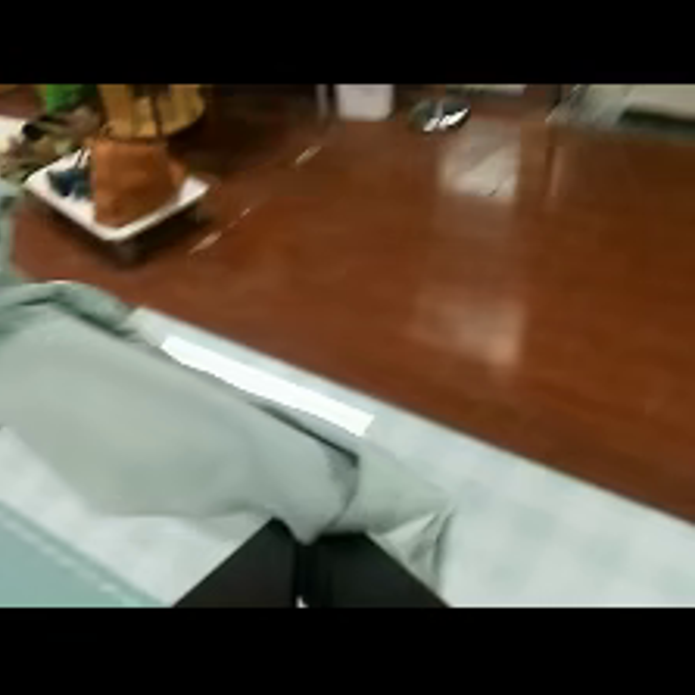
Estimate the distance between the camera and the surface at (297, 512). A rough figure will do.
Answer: Around 15cm.
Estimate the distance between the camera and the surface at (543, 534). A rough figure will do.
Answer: Around 78cm.
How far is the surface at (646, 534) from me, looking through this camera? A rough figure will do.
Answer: Around 77cm.
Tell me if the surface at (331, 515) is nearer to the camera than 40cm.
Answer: Yes.
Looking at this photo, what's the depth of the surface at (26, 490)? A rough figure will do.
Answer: Around 88cm.
